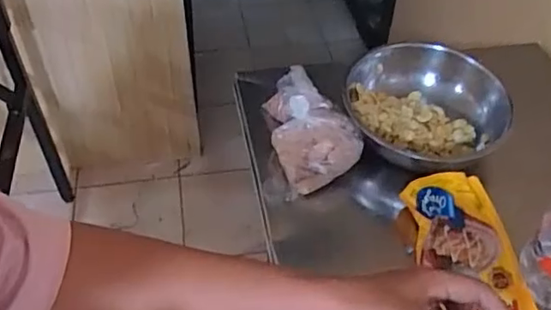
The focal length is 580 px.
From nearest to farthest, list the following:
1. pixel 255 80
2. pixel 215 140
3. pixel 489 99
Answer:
pixel 489 99 < pixel 255 80 < pixel 215 140

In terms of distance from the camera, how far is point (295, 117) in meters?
0.880

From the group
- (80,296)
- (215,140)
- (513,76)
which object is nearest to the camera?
(80,296)

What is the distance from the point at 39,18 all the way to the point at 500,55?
3.478ft

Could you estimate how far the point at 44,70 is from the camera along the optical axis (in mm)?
1530

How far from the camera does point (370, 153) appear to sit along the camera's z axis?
0.902 metres

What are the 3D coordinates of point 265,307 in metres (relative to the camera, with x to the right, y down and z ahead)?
(-0.006, 0.097, 0.379)

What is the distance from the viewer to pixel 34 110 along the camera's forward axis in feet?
4.984

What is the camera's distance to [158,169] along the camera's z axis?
1.868 m

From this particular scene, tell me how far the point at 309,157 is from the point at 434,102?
285 millimetres

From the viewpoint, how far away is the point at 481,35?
1837 millimetres

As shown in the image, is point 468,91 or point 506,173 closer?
point 468,91

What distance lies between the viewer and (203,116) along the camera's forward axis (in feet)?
6.958

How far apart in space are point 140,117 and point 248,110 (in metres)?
0.798

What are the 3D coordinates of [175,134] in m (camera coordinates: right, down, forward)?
(-0.314, -0.068, 1.824)

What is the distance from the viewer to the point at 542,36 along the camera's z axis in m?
1.817

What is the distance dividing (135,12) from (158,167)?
0.572 meters

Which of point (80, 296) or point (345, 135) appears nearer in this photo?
point (80, 296)

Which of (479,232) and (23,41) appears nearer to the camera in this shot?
(479,232)

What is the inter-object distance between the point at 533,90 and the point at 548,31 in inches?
32.20

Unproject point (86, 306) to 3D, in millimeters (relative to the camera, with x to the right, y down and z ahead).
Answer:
(-113, 90, 357)

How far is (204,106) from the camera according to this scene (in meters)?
2.110

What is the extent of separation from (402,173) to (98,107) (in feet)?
3.455
